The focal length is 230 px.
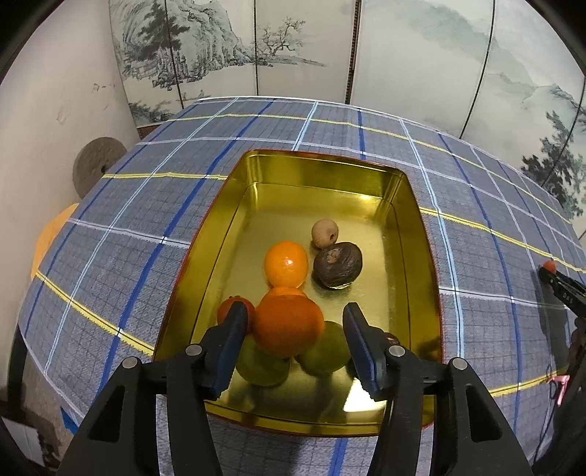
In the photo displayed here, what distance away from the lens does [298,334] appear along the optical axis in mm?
107

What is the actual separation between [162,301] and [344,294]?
0.16 metres

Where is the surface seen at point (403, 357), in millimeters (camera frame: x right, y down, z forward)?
(41, 40, 69)

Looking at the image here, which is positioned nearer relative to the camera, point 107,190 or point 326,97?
point 107,190

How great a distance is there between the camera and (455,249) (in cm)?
21.1

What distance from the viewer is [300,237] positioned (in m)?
0.21

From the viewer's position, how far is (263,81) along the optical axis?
0.84 meters

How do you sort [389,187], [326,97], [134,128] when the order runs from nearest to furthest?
[389,187]
[326,97]
[134,128]

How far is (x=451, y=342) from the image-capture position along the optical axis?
152 mm

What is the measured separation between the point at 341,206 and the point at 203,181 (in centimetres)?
17.4

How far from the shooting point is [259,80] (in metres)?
0.85

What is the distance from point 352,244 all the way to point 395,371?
0.12m

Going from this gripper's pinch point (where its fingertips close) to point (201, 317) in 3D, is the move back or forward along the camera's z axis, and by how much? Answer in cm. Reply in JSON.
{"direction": "forward", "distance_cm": 3.3}

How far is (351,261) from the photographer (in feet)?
0.54

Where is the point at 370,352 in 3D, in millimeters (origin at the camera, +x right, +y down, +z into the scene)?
(29, 40, 75)

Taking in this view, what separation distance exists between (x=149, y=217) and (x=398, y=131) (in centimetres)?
46.5

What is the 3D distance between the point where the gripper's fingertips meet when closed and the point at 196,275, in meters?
0.08

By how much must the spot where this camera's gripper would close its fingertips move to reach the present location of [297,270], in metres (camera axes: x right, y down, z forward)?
(0.003, -0.019, 0.034)

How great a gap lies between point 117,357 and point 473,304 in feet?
1.13

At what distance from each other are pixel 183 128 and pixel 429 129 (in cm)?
56.3

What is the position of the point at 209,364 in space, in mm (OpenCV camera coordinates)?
(-30, 42, 69)

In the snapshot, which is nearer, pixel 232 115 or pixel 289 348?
pixel 289 348

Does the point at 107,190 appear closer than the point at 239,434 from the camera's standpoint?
No

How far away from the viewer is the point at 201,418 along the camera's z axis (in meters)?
0.04

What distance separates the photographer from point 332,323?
0.459ft

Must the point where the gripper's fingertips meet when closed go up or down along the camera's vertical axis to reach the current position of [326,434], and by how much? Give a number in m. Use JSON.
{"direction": "down", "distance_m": 0.059}

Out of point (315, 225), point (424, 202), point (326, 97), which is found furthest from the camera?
point (326, 97)
